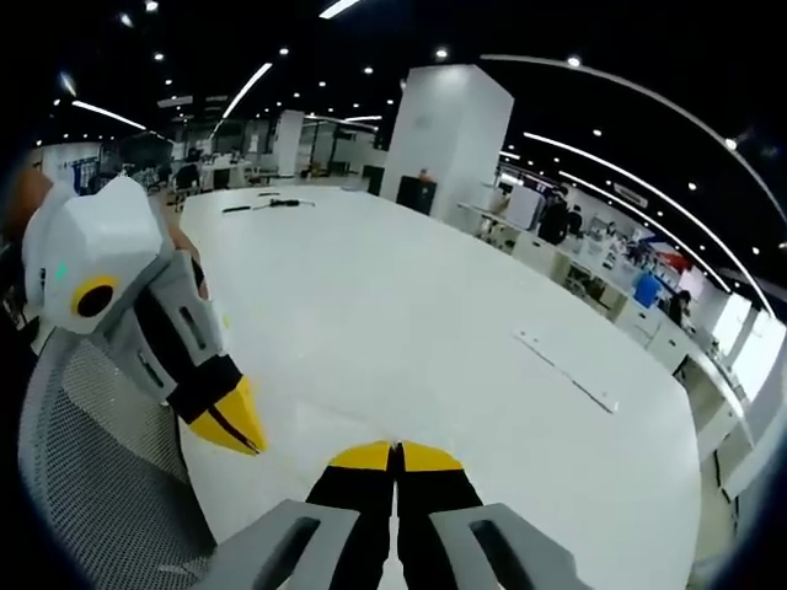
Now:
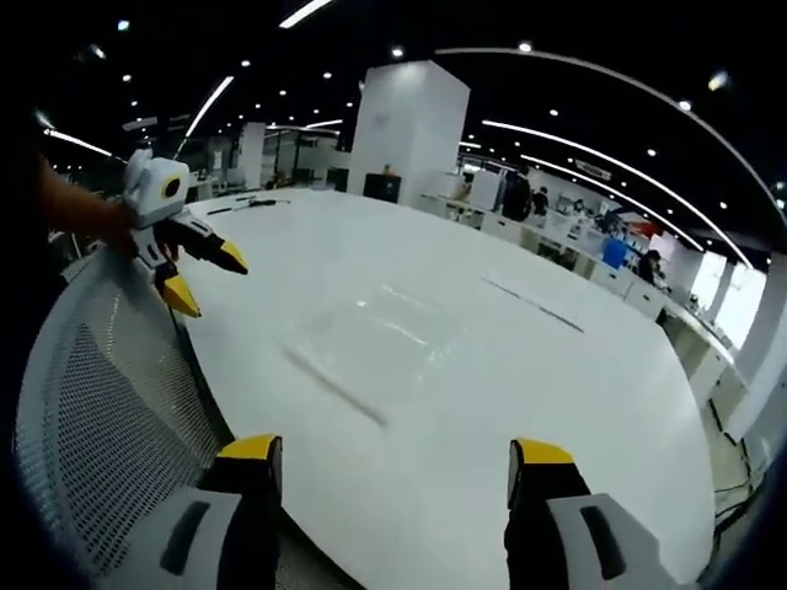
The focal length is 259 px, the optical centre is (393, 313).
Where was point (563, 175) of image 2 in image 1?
[600, 196]
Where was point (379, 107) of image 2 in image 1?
[419, 108]
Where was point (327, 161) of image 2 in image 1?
[364, 157]
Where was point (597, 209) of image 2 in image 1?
[629, 235]
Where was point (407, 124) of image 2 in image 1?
[448, 129]
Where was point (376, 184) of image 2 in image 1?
[411, 189]
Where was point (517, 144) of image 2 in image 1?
[556, 160]
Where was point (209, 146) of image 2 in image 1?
[246, 129]
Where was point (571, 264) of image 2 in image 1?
[599, 292]
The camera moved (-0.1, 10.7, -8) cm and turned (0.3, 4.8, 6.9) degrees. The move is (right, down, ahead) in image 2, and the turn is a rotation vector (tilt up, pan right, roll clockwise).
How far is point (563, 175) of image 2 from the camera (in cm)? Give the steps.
Match in image 1: (600, 196)
Lens distortion: too large to triangulate
Estimated depth ≈ 386.0 cm
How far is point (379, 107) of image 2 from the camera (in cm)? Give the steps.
Match in image 1: (419, 108)
Lens distortion: too large to triangulate
Estimated depth ≈ 211.1 cm
